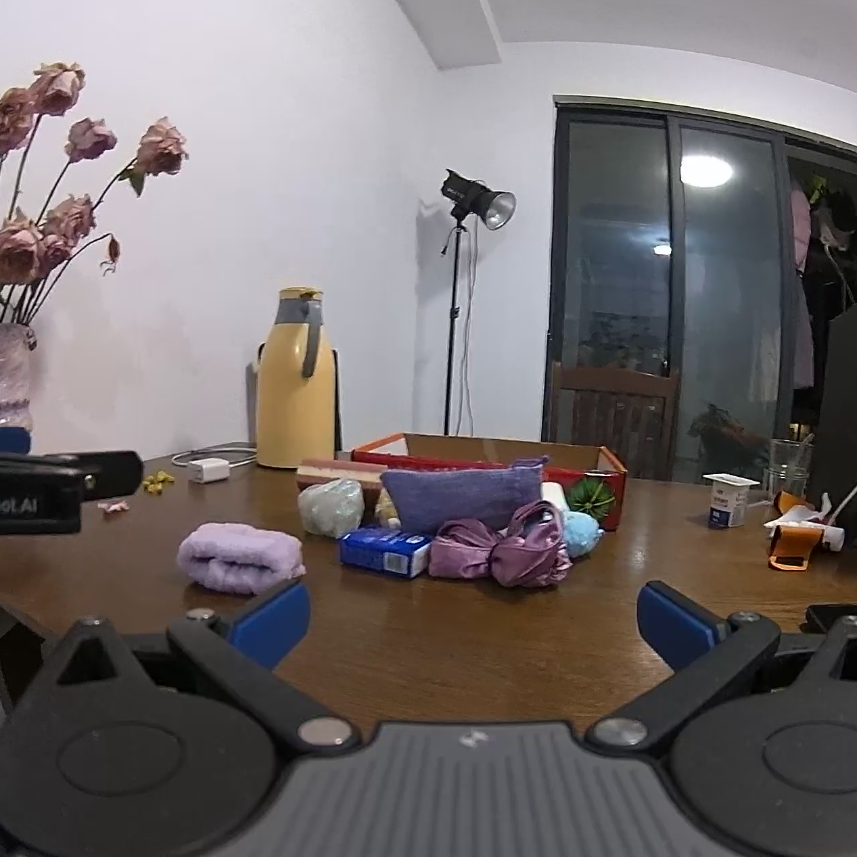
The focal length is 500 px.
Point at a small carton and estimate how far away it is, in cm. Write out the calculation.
Pixel: (381, 550)
Edges: (339, 543), (428, 558)
Size in the image = √((428 − 339)² + (558 − 543)²) = 90 px
True size ≈ 7.9 cm
Distance from the camera = focal length × true size ÷ size in the image = 500 × 7.9 ÷ 90 = 43.9 cm
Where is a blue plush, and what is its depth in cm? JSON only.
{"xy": [580, 528], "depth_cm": 45.9}
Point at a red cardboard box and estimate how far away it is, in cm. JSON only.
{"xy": [592, 477], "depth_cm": 54.4}
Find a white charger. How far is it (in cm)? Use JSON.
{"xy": [204, 470], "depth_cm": 66.8}
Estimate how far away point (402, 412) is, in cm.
221.8
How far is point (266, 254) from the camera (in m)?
1.109
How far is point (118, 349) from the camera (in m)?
0.716
